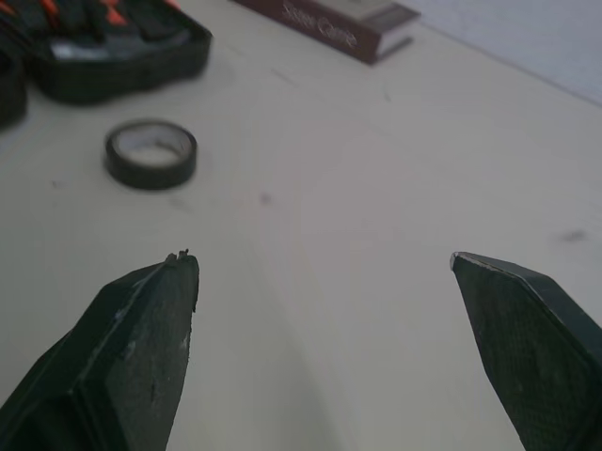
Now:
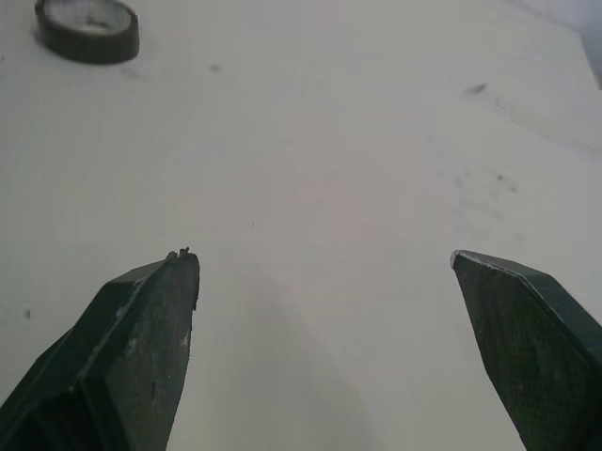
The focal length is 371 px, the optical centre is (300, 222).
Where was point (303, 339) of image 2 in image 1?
out of view
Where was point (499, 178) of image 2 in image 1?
hidden
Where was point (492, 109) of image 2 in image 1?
[564, 256]
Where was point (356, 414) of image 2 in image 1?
out of view
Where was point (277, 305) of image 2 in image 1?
out of view
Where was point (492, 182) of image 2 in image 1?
hidden
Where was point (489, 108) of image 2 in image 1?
[560, 254]
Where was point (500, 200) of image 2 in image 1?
hidden
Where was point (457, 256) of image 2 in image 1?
on the gripper
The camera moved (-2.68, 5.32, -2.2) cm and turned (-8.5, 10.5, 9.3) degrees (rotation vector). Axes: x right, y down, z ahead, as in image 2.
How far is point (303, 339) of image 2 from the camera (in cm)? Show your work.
Same point in image 1: out of view, so can't triangulate
Depth: about 13.3 cm
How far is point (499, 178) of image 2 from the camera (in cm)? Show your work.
Same point in image 1: hidden, so can't triangulate
Depth: about 25.2 cm
